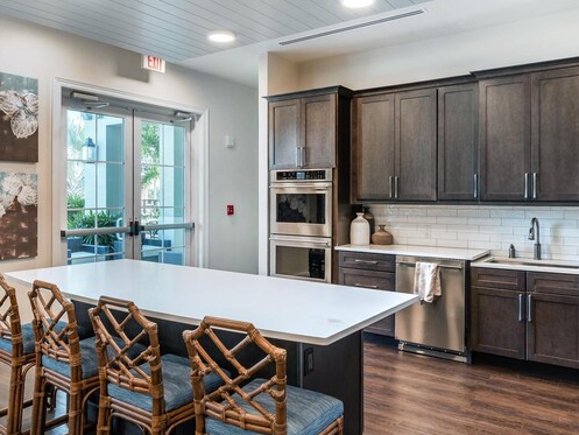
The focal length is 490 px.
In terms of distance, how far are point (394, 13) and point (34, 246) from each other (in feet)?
12.0

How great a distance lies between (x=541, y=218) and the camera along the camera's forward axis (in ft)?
13.8

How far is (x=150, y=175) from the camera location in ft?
17.7

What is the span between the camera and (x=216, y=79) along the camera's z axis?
20.0 feet

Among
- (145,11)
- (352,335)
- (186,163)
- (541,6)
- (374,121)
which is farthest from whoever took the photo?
(186,163)

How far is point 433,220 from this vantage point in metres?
4.79

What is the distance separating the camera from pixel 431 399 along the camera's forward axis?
130 inches

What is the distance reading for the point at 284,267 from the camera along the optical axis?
5076mm

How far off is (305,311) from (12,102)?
3410 millimetres

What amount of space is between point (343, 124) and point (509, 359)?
101 inches

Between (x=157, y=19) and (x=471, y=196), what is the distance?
2.88 meters

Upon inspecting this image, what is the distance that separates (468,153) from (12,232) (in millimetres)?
3951

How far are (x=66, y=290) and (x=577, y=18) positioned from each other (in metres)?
4.32

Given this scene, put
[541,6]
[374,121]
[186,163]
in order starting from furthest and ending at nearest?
1. [186,163]
2. [374,121]
3. [541,6]

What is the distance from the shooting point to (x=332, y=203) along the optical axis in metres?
4.75

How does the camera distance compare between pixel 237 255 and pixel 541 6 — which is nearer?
pixel 541 6

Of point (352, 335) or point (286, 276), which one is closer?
point (352, 335)

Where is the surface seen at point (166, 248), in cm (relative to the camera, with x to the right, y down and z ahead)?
(-142, 36, 562)

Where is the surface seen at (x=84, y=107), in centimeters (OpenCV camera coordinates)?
(-199, -106, 472)

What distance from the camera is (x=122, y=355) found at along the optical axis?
1.93 meters

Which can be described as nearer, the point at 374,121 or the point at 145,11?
the point at 145,11

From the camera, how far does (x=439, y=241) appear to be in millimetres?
4754

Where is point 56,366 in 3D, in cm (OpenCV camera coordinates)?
(-110, 70, 231)
